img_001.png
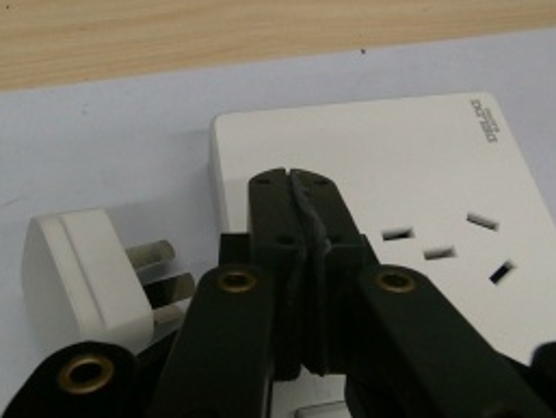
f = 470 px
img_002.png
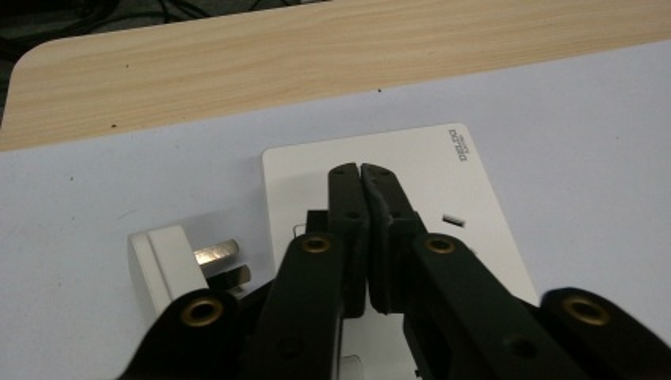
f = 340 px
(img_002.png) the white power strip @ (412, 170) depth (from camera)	0.131 m
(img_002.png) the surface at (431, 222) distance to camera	0.122 m
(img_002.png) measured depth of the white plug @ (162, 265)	0.103 m
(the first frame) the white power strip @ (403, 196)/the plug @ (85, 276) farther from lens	The white power strip
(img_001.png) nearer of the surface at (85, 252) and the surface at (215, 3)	The surface at (85, 252)
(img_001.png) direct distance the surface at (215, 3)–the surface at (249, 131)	0.111 m
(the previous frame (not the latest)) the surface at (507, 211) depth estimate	0.124 m
